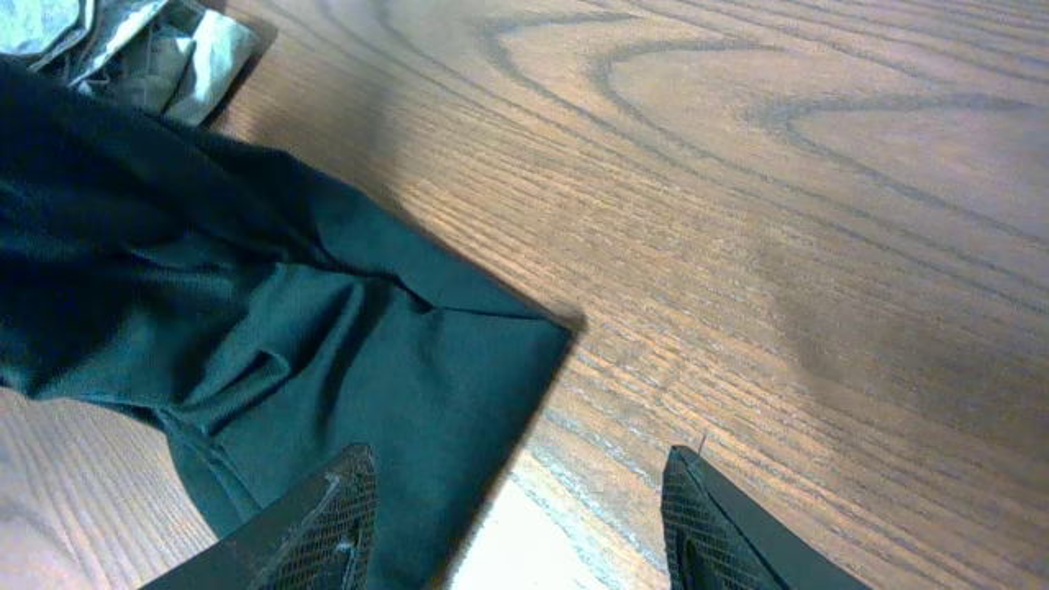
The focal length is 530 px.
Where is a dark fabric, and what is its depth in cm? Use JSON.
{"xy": [231, 305], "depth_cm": 31.8}
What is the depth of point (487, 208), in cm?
31.5
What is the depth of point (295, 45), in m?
0.430
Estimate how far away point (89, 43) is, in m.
0.387
